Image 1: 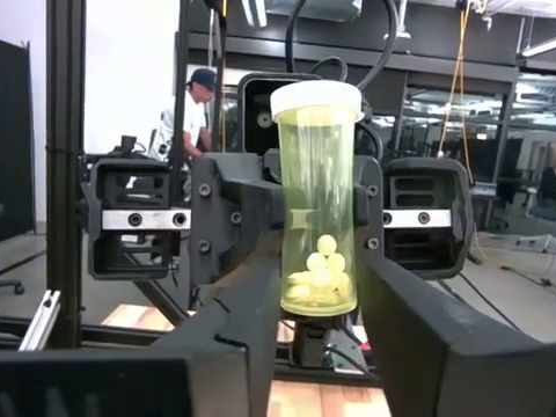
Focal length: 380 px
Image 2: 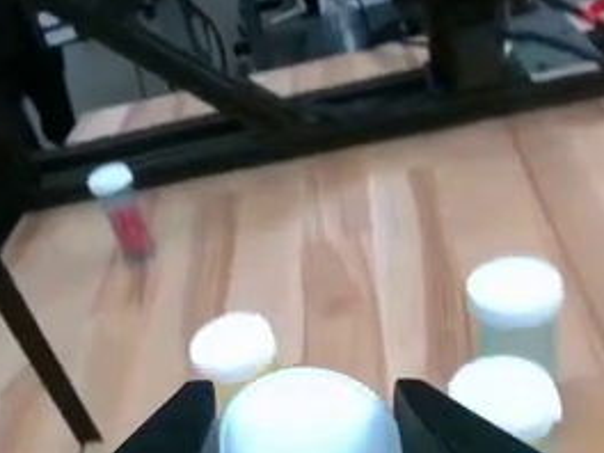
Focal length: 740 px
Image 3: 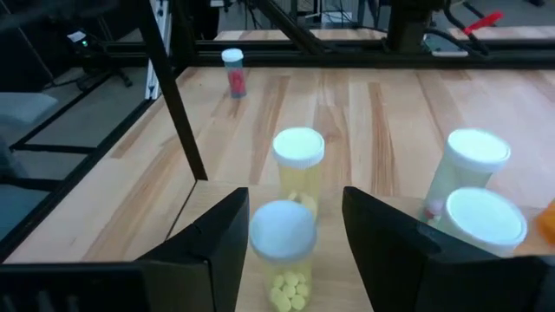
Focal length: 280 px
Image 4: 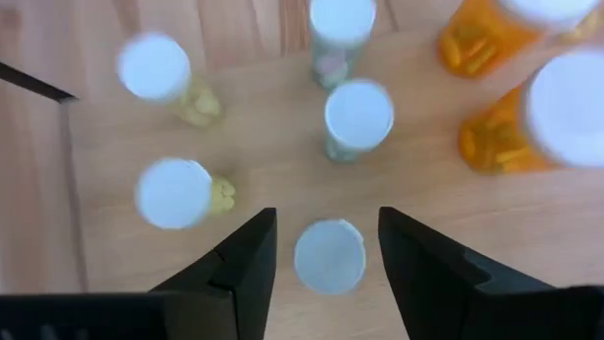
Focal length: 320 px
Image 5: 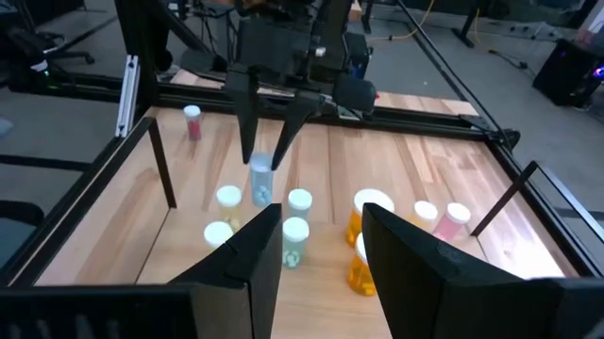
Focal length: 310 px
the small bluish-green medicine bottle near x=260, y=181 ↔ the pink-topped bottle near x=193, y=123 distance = 28 cm
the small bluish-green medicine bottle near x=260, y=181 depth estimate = 32 cm
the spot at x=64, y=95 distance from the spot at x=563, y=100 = 345 cm
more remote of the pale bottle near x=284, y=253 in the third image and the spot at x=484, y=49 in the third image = the spot at x=484, y=49 in the third image
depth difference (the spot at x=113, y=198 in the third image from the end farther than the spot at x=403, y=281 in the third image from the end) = 20 cm
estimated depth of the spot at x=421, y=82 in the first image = 414 cm
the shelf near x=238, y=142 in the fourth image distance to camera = 18 cm
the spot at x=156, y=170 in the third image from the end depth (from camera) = 30 cm
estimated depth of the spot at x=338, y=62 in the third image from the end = 44 cm
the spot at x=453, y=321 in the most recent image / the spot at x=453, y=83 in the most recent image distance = 319 cm
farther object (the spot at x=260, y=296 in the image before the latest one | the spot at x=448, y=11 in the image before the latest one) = the spot at x=448, y=11 in the image before the latest one
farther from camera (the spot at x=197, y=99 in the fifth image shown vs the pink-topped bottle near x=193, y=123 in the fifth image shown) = the spot at x=197, y=99 in the fifth image shown
